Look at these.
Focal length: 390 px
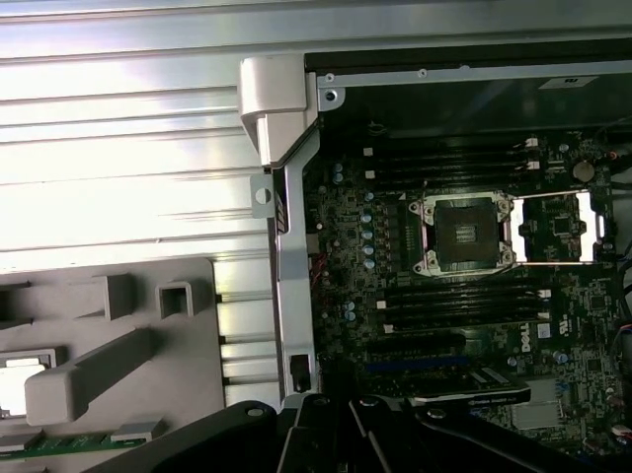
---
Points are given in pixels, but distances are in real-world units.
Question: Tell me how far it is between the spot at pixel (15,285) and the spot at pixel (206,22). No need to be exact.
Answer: Estimated: 304 millimeters.

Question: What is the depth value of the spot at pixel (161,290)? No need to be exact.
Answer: Close to 328 millimeters.

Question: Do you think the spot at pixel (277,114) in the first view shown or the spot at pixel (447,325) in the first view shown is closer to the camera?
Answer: The closer one is the spot at pixel (277,114) in the first view shown.

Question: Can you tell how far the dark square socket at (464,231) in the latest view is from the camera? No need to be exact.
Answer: I'd estimate 356 millimeters.

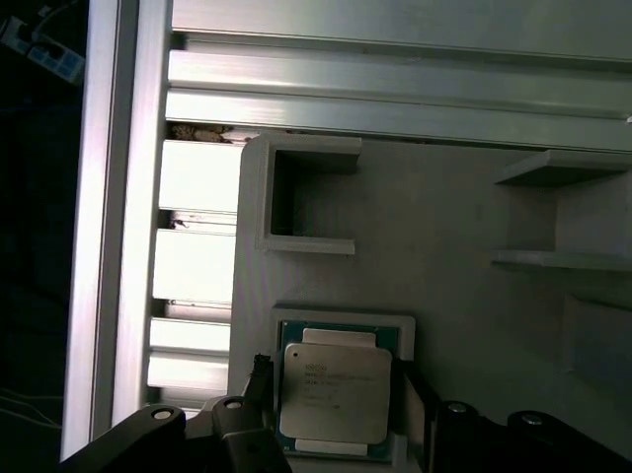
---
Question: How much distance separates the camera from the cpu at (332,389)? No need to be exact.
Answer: Roughly 151 millimeters.

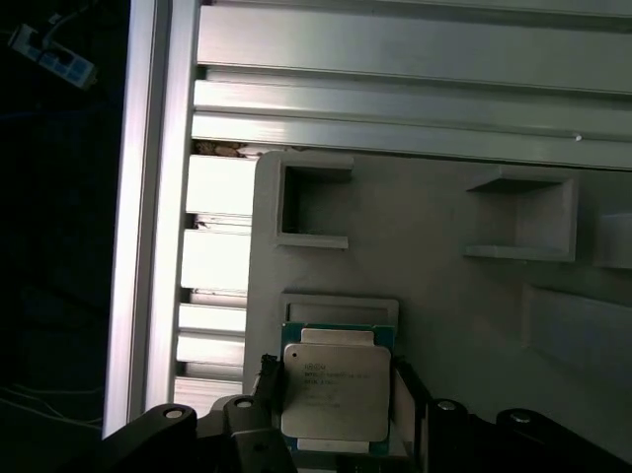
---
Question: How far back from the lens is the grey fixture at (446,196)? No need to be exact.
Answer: Somewhere near 198 millimeters.

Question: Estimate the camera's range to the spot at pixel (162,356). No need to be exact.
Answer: Roughly 209 millimeters from the viewpoint.

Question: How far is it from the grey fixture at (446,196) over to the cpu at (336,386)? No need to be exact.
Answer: Around 109 millimeters.

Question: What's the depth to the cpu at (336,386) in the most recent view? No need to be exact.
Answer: Its depth is about 152 millimeters.

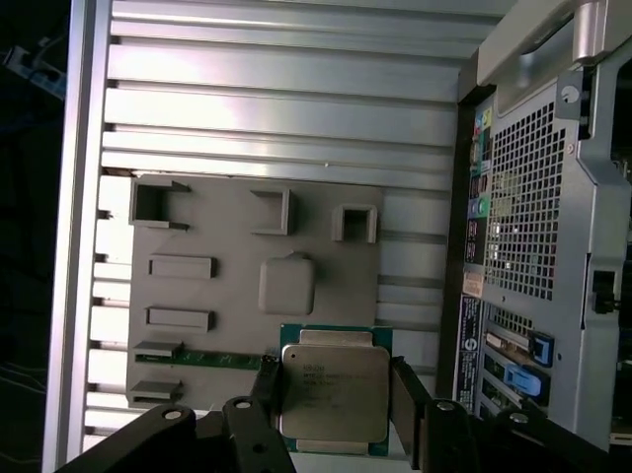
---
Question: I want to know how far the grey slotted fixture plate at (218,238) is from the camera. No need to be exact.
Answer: Depth: 343 millimeters.

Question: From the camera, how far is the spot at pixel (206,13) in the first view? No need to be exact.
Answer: Somewhere near 370 millimeters.

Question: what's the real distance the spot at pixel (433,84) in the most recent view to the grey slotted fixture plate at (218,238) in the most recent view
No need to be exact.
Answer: Somewhere around 233 millimeters.

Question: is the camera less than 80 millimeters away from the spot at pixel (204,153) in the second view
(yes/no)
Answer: No.

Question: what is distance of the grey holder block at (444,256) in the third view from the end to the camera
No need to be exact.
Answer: I'd estimate 164 millimeters.

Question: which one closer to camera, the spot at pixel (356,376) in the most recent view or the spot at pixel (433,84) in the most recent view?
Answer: The spot at pixel (356,376) in the most recent view sits closer.

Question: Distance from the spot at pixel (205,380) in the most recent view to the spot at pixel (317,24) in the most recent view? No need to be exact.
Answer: I'd say 334 millimeters.

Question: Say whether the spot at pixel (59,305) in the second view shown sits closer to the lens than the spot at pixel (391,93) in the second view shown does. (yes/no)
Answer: No.

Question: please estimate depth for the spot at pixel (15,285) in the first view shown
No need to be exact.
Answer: Roughly 357 millimeters from the viewpoint.

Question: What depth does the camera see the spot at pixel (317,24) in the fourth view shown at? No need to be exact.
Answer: The spot at pixel (317,24) in the fourth view shown sits about 347 millimeters away.

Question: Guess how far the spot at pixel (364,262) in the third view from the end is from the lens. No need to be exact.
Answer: About 165 millimeters from the camera.

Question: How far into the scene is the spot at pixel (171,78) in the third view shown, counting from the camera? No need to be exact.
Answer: It's 207 millimeters away.

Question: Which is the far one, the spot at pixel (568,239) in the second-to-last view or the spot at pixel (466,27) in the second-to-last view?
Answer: Looks like the spot at pixel (466,27) in the second-to-last view.

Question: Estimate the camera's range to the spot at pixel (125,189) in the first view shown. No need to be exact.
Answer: About 370 millimeters.

